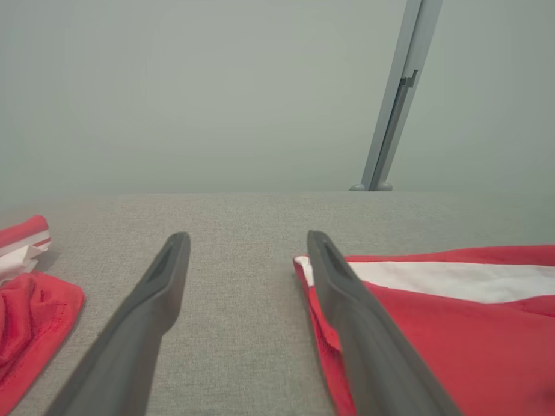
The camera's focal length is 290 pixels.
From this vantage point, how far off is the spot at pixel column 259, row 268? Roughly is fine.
The spot at pixel column 259, row 268 sits about 27 cm away.
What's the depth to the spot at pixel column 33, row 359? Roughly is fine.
The camera is 17 cm from the spot at pixel column 33, row 359.
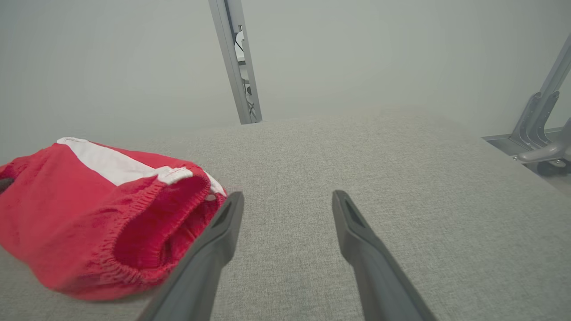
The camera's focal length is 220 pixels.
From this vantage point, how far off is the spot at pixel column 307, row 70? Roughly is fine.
The spot at pixel column 307, row 70 sits about 63 cm away.
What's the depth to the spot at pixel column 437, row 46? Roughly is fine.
The camera is 61 cm from the spot at pixel column 437, row 46.
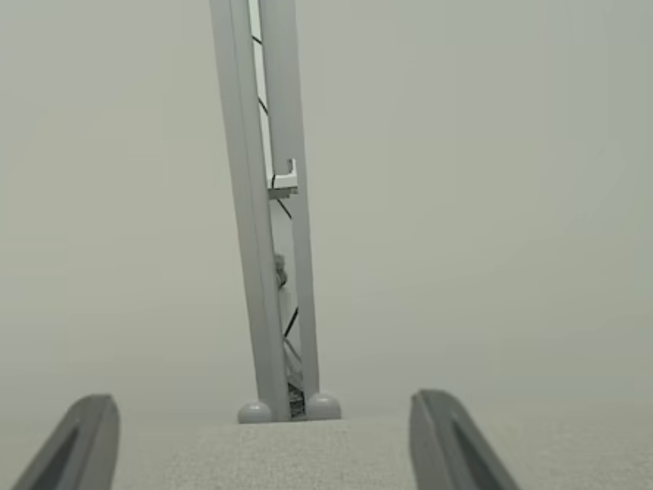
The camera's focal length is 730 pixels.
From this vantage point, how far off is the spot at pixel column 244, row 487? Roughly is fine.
The spot at pixel column 244, row 487 sits about 41 cm away.
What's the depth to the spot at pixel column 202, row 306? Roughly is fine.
The camera is 76 cm from the spot at pixel column 202, row 306.
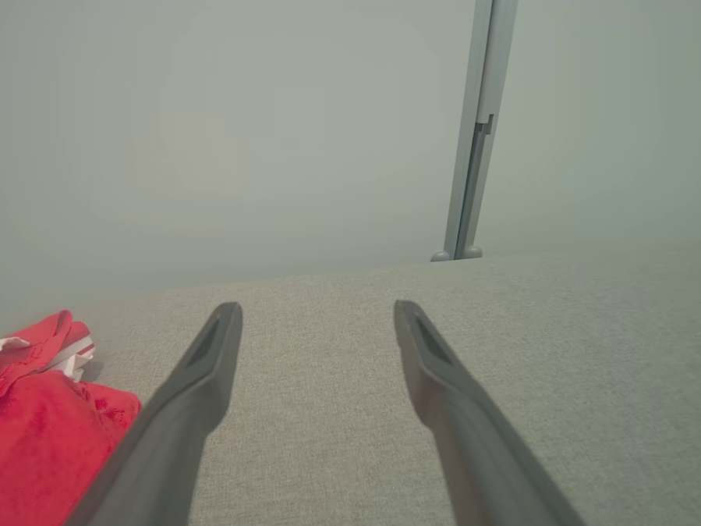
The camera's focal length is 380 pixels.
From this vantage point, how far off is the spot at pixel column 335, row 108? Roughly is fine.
The spot at pixel column 335, row 108 sits about 65 cm away.
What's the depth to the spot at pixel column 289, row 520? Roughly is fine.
The camera is 20 cm from the spot at pixel column 289, row 520.
